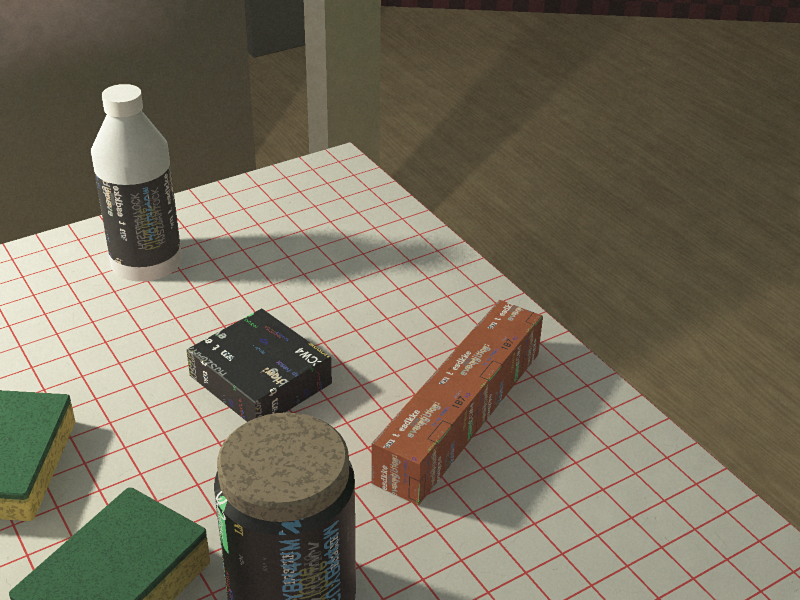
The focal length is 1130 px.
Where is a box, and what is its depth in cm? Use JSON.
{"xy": [455, 402], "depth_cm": 78.2}
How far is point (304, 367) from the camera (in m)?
0.827
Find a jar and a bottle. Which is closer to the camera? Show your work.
Jar: at (286, 510), depth ≈ 59.6 cm
Bottle: at (135, 189), depth ≈ 89.7 cm
Comparison: 59.6 < 89.7
Closer: jar
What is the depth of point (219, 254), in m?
0.986
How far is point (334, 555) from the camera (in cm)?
63.2
